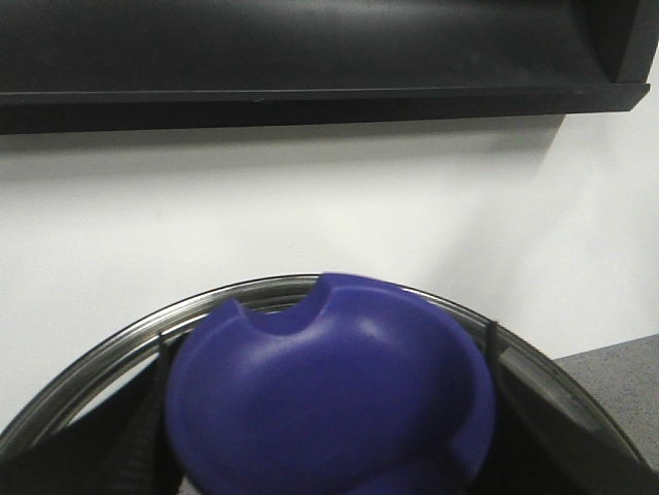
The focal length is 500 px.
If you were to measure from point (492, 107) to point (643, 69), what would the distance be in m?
0.146

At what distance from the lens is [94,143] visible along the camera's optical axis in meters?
0.347

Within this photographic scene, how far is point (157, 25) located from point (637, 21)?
1.177 feet

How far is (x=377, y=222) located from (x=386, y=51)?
15.2 centimetres

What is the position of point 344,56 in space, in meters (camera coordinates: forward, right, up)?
(0.344, 0.010, 0.114)

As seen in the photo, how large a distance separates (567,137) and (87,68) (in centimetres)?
41.9

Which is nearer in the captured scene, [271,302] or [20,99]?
[271,302]

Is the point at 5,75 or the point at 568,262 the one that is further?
the point at 568,262

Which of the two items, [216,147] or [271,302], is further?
[216,147]

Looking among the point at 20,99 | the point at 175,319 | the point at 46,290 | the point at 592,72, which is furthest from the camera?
the point at 592,72

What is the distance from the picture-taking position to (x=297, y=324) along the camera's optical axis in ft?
0.302

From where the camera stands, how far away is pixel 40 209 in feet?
1.143

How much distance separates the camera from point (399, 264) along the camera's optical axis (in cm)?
47.6

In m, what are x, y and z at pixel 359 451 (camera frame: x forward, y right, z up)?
(0.082, 0.005, -0.037)

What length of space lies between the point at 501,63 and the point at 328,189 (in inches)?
6.58

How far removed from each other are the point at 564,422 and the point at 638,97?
43.7 cm

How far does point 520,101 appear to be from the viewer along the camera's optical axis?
1.254 ft

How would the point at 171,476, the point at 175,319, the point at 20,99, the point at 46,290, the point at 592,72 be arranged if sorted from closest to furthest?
the point at 171,476
the point at 175,319
the point at 20,99
the point at 46,290
the point at 592,72

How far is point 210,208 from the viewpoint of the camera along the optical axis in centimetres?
39.2

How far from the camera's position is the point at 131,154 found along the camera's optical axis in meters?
0.357

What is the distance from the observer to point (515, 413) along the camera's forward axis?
7.4cm

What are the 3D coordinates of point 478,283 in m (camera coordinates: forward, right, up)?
(0.517, 0.151, -0.060)

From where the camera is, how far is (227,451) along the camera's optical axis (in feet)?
0.248
